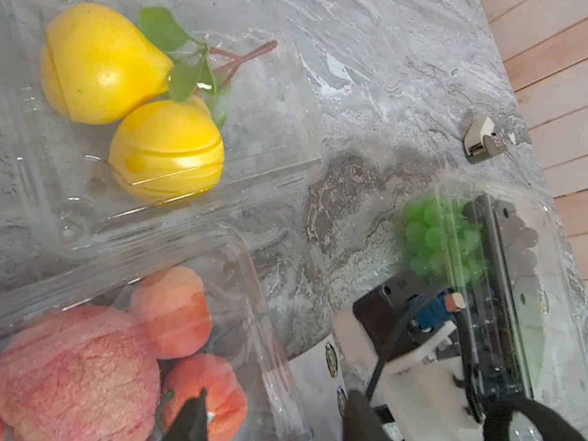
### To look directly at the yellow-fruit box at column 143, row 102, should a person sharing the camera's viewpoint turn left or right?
Left

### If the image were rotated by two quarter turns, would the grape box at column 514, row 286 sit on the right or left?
Left

